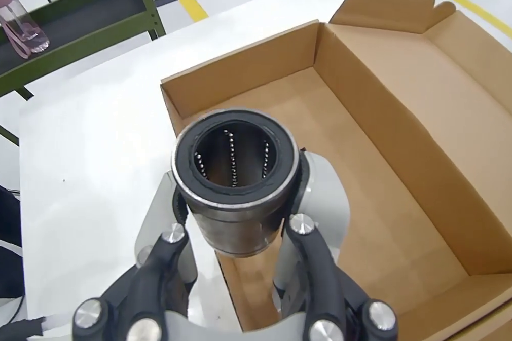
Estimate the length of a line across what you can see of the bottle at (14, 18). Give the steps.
Real size ≈ 9.2 cm
Edges: (2, 27), (27, 11)
Size in the image = √((27 - 2)² + (27 - 11)²) = 30 px
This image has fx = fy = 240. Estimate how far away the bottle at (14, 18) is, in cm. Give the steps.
Depth = focal length × real size / size in the image = 240 × 9.2 / 30 = 73.6 cm
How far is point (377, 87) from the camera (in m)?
0.241
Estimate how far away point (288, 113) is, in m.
0.309
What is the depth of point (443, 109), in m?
0.231
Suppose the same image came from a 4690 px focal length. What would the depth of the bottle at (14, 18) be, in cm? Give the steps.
Depth = focal length × real size / size in the image = 4690 × 9.2 / 30 = 1438.3 cm
